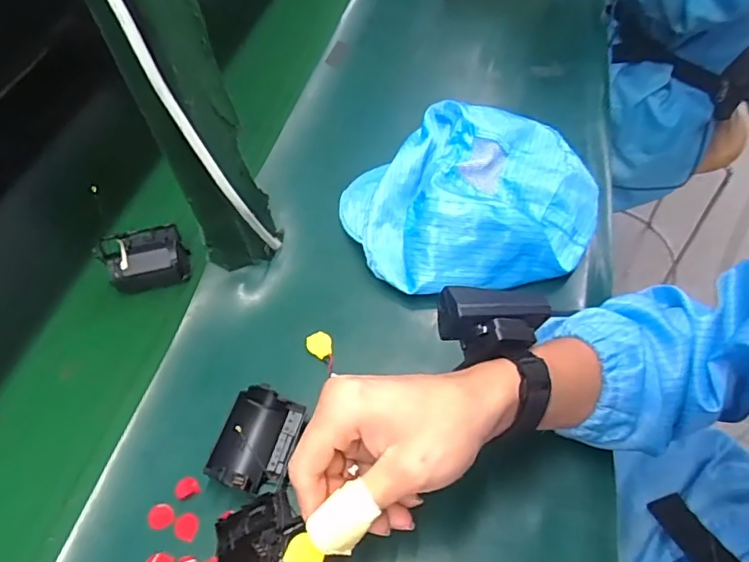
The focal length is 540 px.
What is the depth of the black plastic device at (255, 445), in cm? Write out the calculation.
Edge pixels: (275, 390), (230, 487)
Physical span ≈ 7.7 cm
Span in pixels = √((275 - 230)² + (487 - 390)²) = 107 px
Depth = focal length × physical span / span in pixels = 540 × 7.7 / 107 = 38.9 cm
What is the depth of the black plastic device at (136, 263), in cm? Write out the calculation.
Edge pixels: (107, 268), (189, 251)
Physical span ≈ 7.9 cm
Span in pixels = √((189 - 107)² + (268 - 251)²) = 84 px
Depth = focal length × physical span / span in pixels = 540 × 7.9 / 84 = 50.8 cm
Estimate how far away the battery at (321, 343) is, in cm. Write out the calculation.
Edge pixels: (320, 330), (320, 360)
Physical span ≈ 2.5 cm
Span in pixels = 360 - 330 = 30 px
Depth = focal length × physical span / span in pixels = 540 × 2.5 / 30 = 45.0 cm
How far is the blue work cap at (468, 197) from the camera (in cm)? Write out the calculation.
Edge pixels: (339, 197), (598, 197)
Physical span ≈ 24.4 cm
Span in pixels = 598 - 339 = 259 px
Depth = focal length × physical span / span in pixels = 540 × 24.4 / 259 = 50.9 cm
